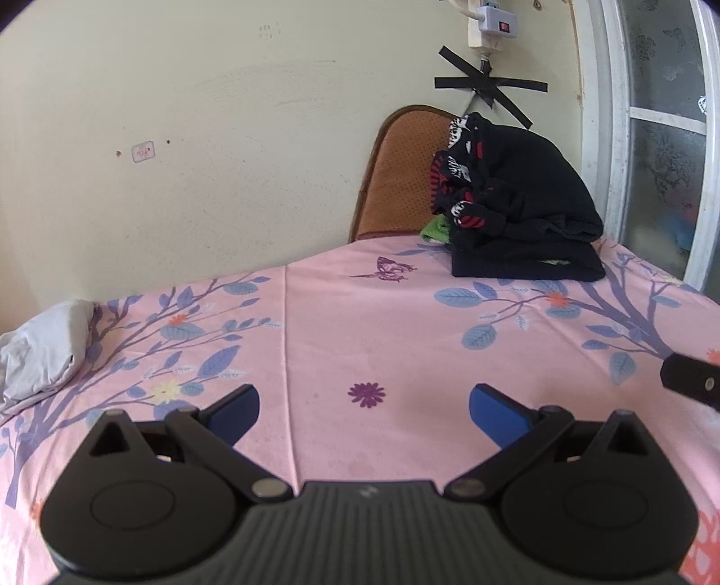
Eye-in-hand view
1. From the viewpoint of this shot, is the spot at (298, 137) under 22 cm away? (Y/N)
N
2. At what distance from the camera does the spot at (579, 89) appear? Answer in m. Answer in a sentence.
The spot at (579, 89) has a depth from the camera of 0.45 m.
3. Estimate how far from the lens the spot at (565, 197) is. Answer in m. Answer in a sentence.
The estimated depth of the spot at (565, 197) from the camera is 0.32 m.
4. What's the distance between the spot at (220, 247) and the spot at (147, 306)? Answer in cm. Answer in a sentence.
The spot at (220, 247) and the spot at (147, 306) are 14 cm apart.
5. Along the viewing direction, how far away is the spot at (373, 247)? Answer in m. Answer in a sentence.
The spot at (373, 247) sits 0.46 m from the camera.
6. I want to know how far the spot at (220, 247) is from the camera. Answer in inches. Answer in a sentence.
The spot at (220, 247) has a depth from the camera of 17 in.
